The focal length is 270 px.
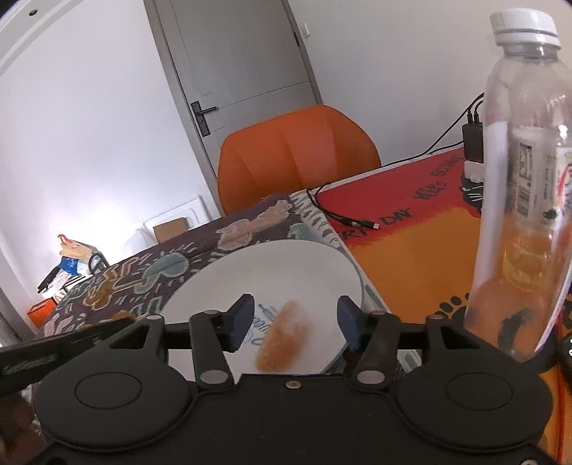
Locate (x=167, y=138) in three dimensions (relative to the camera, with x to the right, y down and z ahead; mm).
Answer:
(-795, -613, 1469)

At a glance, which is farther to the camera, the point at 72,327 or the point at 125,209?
the point at 125,209

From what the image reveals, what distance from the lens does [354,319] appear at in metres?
0.095

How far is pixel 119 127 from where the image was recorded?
135.2 centimetres

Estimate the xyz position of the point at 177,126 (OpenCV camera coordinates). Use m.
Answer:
(-0.725, -0.687, 1.453)

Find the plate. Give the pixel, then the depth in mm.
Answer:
[286, 268], 288 mm

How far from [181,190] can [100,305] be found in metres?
1.374

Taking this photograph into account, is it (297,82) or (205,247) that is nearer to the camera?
(205,247)

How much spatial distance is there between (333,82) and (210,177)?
3.142 feet

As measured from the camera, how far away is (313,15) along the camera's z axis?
1.065 metres

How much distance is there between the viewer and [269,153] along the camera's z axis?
76.2 cm

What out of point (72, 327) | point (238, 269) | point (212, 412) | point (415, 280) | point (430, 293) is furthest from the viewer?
point (72, 327)

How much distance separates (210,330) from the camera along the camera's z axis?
82mm

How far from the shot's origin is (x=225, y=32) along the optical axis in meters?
1.263

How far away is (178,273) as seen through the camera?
393 mm

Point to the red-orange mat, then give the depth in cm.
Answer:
(411, 243), 30.2 cm

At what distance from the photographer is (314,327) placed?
0.217 metres

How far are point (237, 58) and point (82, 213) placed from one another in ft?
4.996

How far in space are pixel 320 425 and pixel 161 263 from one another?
464mm

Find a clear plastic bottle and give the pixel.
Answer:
(526, 186)

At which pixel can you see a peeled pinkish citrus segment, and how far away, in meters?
[282, 336], 0.219 meters
